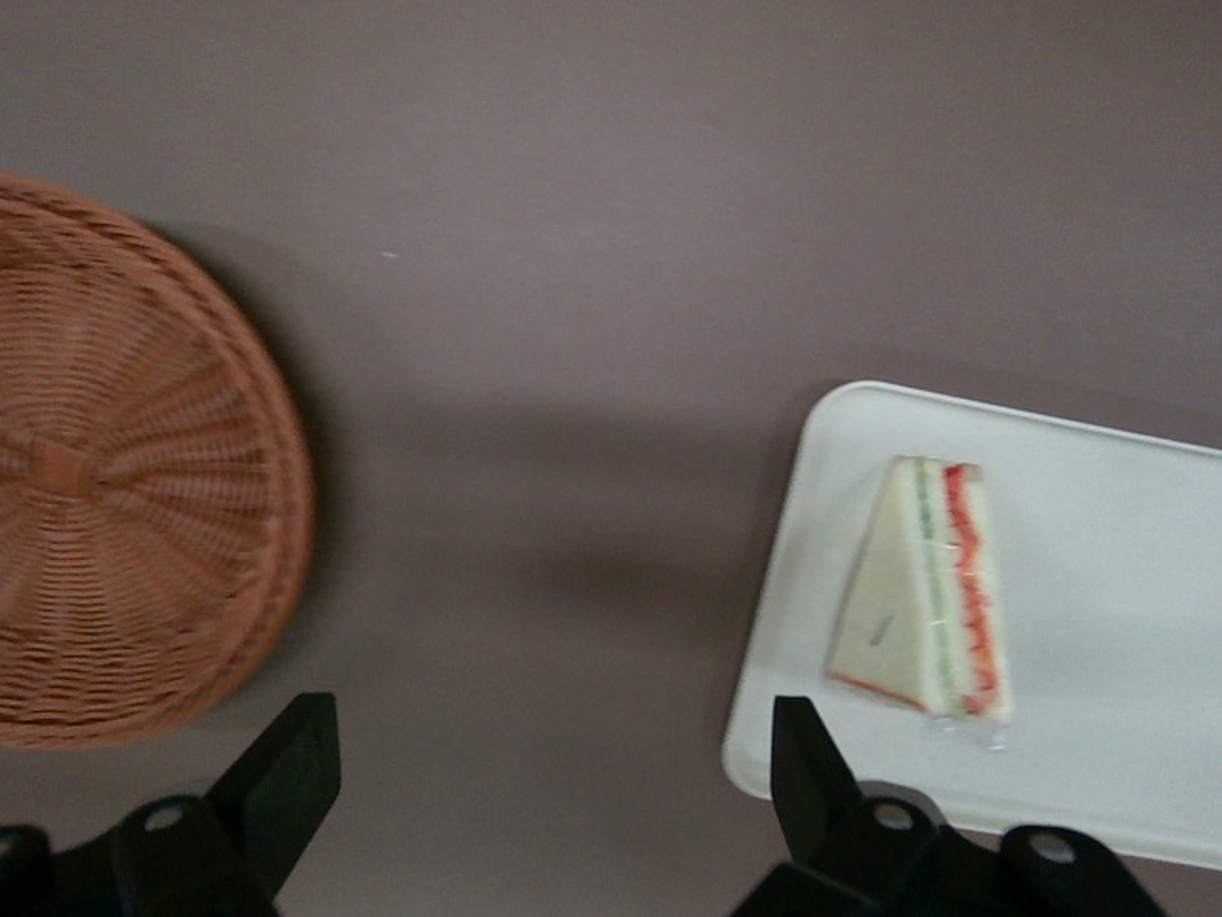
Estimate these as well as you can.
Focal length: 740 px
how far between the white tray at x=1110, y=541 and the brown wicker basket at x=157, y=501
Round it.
22 inches

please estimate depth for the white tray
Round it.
17 inches

